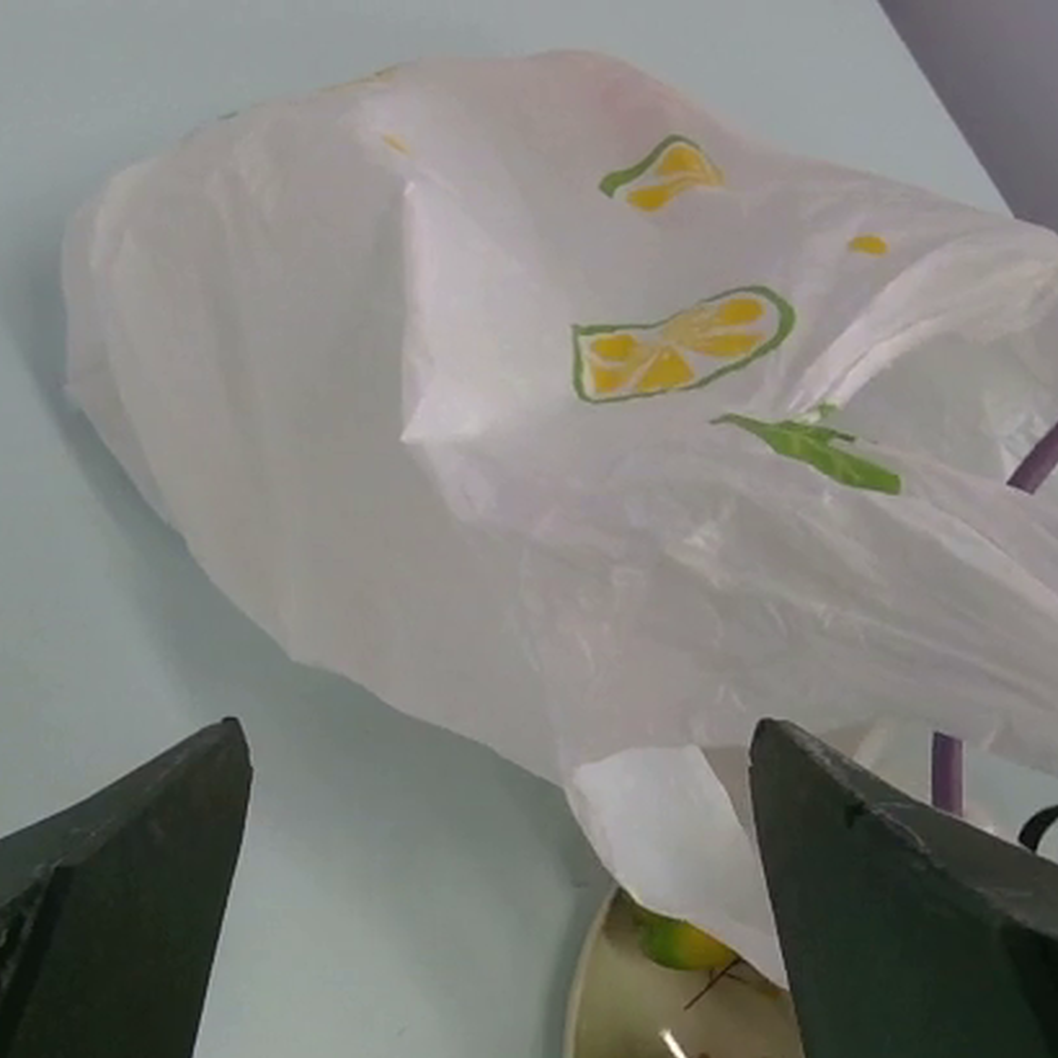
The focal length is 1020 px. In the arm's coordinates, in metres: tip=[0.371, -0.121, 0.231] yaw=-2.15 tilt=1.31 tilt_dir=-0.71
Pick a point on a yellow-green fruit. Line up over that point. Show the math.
Yellow-green fruit: pixel (672, 943)
Going straight down, the gripper lands at: (217, 906)
Error right in the picture ~ 0.170 m
Error up in the picture ~ -0.007 m
Picture right, in the arm's axes = (cos(yaw), sin(yaw)) = (cos(-2.15), sin(-2.15)) = (-0.547, -0.837)
Picture up, in the arm's axes = (-sin(yaw), cos(yaw)) = (0.837, -0.547)
Move = error right * picture right + error up * picture up = 0.170 * (-0.547, -0.837) + (-0.007) * (0.837, -0.547) = (-0.099, -0.138) m
New position = tip + move = (0.371, -0.121) + (-0.099, -0.138) = (0.272, -0.259) m
Length of the move = sqrt((-0.099)**2 + (-0.138)**2) = 0.170 m
Lined up already (within 0.02 m)? 0.170 >= 0.02, so no
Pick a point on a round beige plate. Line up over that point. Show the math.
Round beige plate: pixel (643, 1020)
Going straight down, the gripper lands at: (217, 906)
Error right in the picture ~ 0.162 m
Error up in the picture ~ -0.035 m
Picture right, in the arm's axes = (cos(yaw), sin(yaw)) = (cos(-2.15), sin(-2.15)) = (-0.547, -0.837)
Picture up, in the arm's axes = (-sin(yaw), cos(yaw)) = (0.837, -0.547)
Move = error right * picture right + error up * picture up = 0.162 * (-0.547, -0.837) + (-0.035) * (0.837, -0.547) = (-0.118, -0.116) m
New position = tip + move = (0.371, -0.121) + (-0.118, -0.116) = (0.253, -0.237) m
Length of the move = sqrt((-0.118)**2 + (-0.116)**2) = 0.165 m
Lined up already (within 0.02 m)? 0.165 >= 0.02, so no
